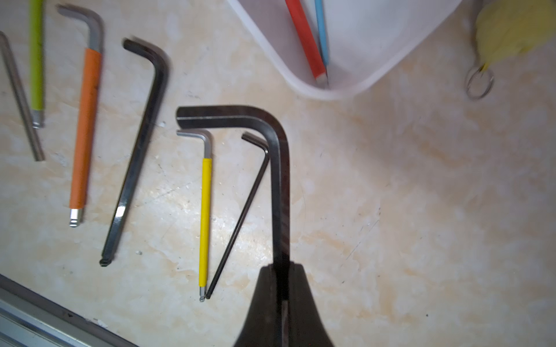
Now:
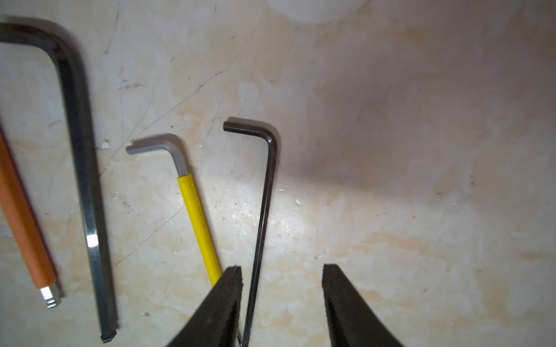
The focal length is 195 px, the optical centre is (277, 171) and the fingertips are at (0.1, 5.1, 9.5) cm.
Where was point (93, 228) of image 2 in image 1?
[132, 175]
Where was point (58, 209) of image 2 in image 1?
[109, 156]
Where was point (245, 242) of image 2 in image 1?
[232, 214]
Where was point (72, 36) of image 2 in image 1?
[169, 59]
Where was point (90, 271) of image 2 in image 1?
[114, 207]
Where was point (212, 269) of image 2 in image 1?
[204, 227]
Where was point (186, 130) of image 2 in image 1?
[217, 131]
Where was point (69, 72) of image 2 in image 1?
[162, 78]
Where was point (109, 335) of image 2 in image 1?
[108, 260]
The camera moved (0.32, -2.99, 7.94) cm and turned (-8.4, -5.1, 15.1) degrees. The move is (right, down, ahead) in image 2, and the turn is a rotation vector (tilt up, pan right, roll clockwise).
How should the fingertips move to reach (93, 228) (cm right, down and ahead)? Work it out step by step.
Same point in image 1: (132, 175)
Lens distortion: small
Corrected for the turn = (132, 175) rotated by (8.4, 5.1, -15.1) degrees = (160, 180)
Shift in x = 160 - 93 = 67 px
Pixels from centre = 160 - 277 = -117 px
Depth = (focal length * move right - pixels from centre * move ahead) / shift = (195 * 0.32 - (-117) * 7.94) / 67 = (62.4 - (-928.98)) / 67 = 991.38 / 67 = 14.8 cm
Right of the camera ≈ -14.0 cm
Down from the camera ≈ 4.0 cm
From the fingertips = (right, down, depth) - fingertips = (-14.0, 4.0, 14.8) - (0.1, 5.1, 9.5) = (-14.1, -1.1, 5.3) cm
If I closed now, would that point be between the fingertips? no
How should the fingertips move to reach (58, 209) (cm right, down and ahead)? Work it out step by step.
Same point in image 1: (109, 156)
Lens distortion: small
Corrected for the turn = (109, 156) rotated by (8.4, 5.1, -15.1) degrees = (134, 169)
Shift in x = 134 - 58 = 76 px
Pixels from centre = 134 - 277 = -143 px
Depth = (focal length * move right - pixels from centre * move ahead) / shift = (195 * 0.32 - (-143) * 7.94) / 76 = (62.4 - (-1135.42)) / 76 = 1197.82 / 76 = 15.8 cm
Right of the camera ≈ -17.9 cm
Down from the camera ≈ 2.9 cm
From the fingertips = (right, down, depth) - fingertips = (-17.9, 2.9, 15.8) - (0.1, 5.1, 9.5) = (-18.0, -2.2, 6.3) cm
If I closed now, would that point be between the fingertips? no
